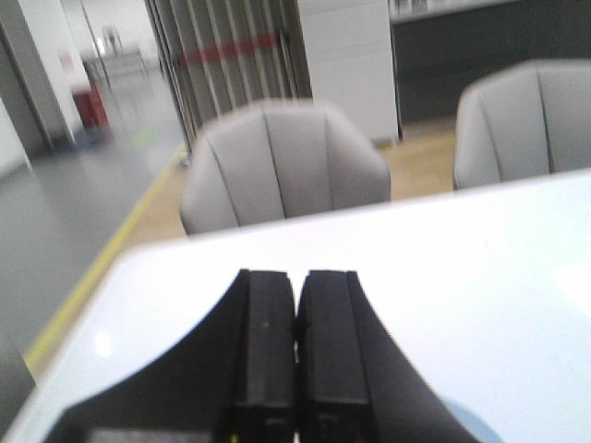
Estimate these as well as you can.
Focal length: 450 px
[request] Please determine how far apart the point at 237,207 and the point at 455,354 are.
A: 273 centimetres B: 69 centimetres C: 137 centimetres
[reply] B
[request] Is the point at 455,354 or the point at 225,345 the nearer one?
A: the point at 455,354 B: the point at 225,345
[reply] B
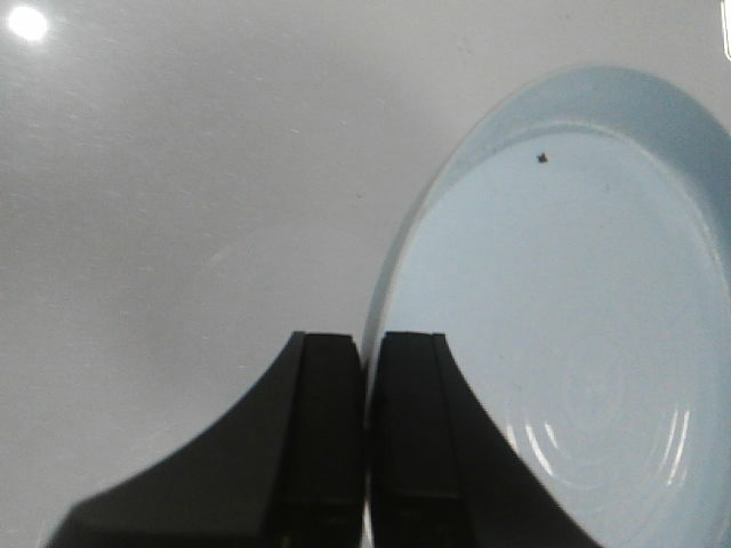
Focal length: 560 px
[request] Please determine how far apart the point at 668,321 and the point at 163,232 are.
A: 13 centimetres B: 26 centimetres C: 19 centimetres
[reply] C
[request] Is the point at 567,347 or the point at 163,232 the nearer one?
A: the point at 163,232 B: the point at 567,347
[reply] B
